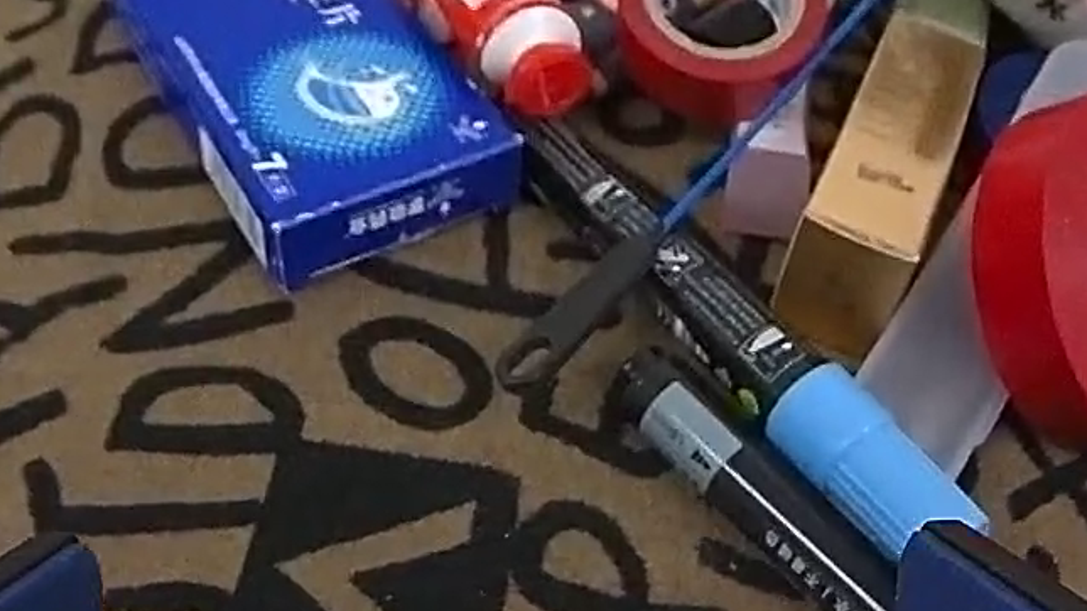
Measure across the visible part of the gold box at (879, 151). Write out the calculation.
Actual span ~ 2.5 cm
Edge pixels: (839, 133), (950, 184)
Apparent span = sqrt((950 - 839)**2 + (184 - 133)**2) = 122 px
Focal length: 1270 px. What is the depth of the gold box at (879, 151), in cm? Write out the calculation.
Depth = focal length * actual span / apparent span = 1270 * 2.5 / 122 = 26.0 cm
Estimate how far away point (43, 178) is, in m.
0.28
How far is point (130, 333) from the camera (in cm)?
24.4
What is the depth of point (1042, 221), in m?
0.22
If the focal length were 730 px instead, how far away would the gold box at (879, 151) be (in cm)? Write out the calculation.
Depth = focal length * actual span / apparent span = 730 * 2.5 / 122 = 15.0 cm
